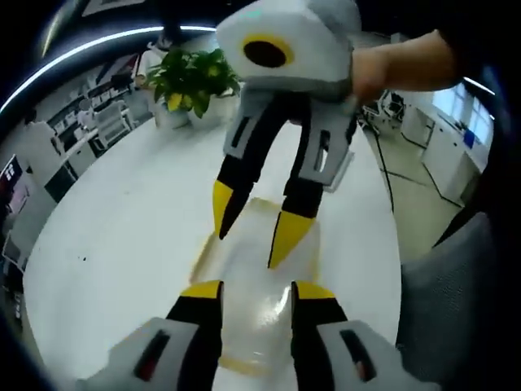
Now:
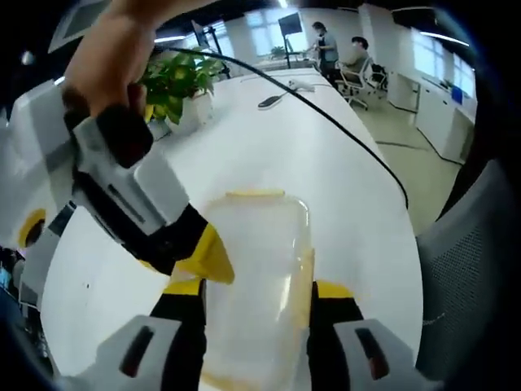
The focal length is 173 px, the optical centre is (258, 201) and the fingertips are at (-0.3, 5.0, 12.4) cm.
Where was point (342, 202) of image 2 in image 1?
[346, 224]
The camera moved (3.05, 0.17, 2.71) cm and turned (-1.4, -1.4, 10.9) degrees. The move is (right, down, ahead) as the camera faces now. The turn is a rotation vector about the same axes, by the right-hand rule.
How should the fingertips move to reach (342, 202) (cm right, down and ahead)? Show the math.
In image 1: (346, 224)
Lens distortion: small
With the camera's turn undone = (346, 224) rotated by (1.4, 1.4, -10.9) degrees = (354, 202)
Disparity in x = 354 - 342 = 12 px
Pixels from centre = 354 - 258 = 96 px
Depth = (focal length × move right - pixels from centre × move ahead) / disparity = (173 × 3.05 - 96 × 2.71) / 12 = (527.65 - 260.16) / 12 = 267.49 / 12 = 22.3 cm
Right of the camera ≈ 11.9 cm
Down from the camera ≈ 0.1 cm
From the fingertips = (right, down, depth) - fingertips = (11.9, 0.1, 22.3) - (-0.3, 5.0, 12.4) = (12.2, -4.9, 9.9) cm
Would closing now pinch that exact spot? no
